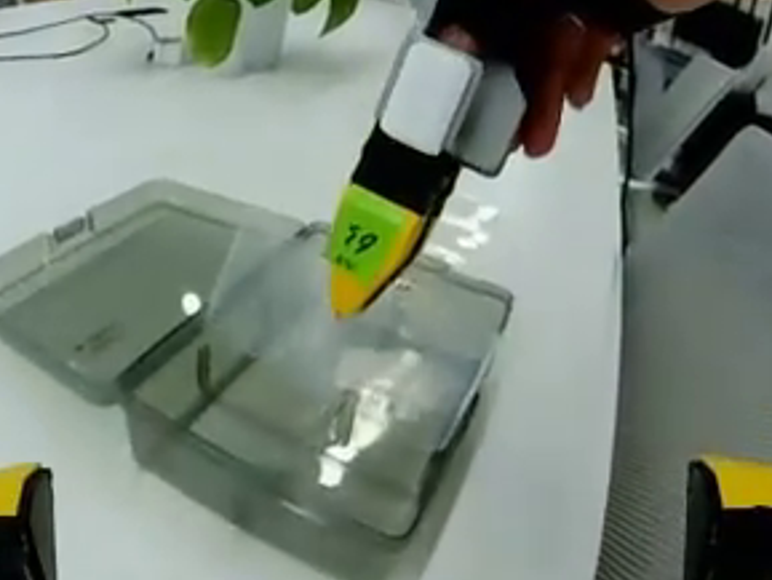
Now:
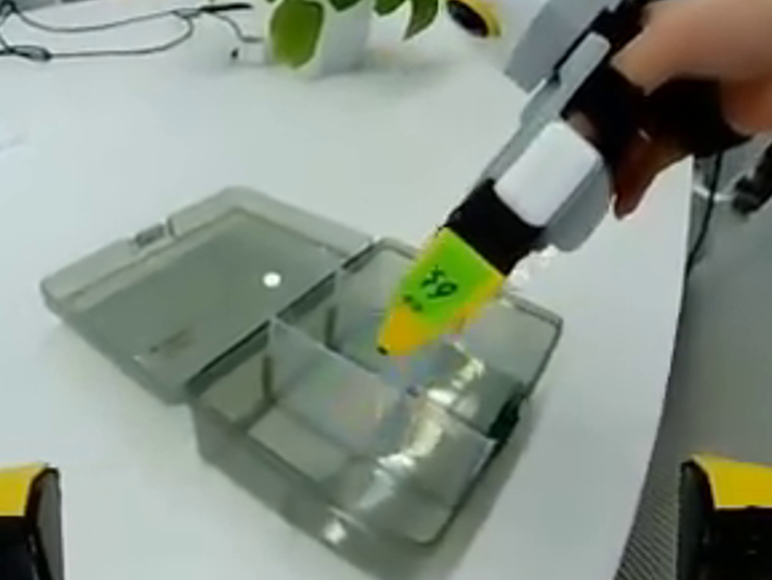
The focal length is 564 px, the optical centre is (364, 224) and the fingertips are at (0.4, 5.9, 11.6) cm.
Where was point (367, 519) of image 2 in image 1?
[327, 514]
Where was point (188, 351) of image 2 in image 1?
[115, 347]
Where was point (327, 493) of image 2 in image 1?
[279, 488]
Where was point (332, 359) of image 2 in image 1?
[270, 349]
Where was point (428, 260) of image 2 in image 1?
[344, 218]
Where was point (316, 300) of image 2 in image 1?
[248, 290]
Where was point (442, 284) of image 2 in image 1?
[362, 237]
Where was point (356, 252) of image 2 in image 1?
[286, 238]
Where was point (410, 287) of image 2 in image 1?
[336, 248]
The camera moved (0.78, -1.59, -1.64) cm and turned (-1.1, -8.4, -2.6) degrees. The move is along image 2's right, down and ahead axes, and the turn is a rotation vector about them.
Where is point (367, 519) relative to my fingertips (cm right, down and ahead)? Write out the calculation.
In image 1: (327, 514)
Lens distortion: too large to triangulate
Estimated depth ≈ 17.4 cm
Right of the camera ≈ 0.1 cm
Down from the camera ≈ 10.1 cm
From the fingertips = (right, down, depth) − fingertips = (0.1, 10.1, 17.4) − (0.4, 5.9, 11.6) = (-0.3, 4.2, 5.8) cm
Between the fingers? no
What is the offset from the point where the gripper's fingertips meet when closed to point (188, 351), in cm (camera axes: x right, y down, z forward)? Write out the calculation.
In image 1: (115, 347)
Lens distortion: large, but it mostly cancels out here
Corrected for the turn = (115, 347) rotated by (1.1, 8.4, 2.6) degrees = (204, 321)
Disparity in y = 321 − 351 = -30 px
Pixels from centre = 321 − 224 = 97 px
Depth = (focal length × move down − pixels from centre × move ahead) / disparity = (564 × (-1.59) − 97 × (-1.64)) / (-30) = (-896.76 − (-159.08)) / (-30) = -737.68 / (-30) = 24.6 cm
Right of the camera ≈ -8.1 cm
Down from the camera ≈ 5.9 cm
From the fingertips = (right, down, depth) − fingertips = (-8.1, 5.9, 24.6) − (0.4, 5.9, 11.6) = (-8.5, 0.0, 13.0) cm
Between the fingers? no
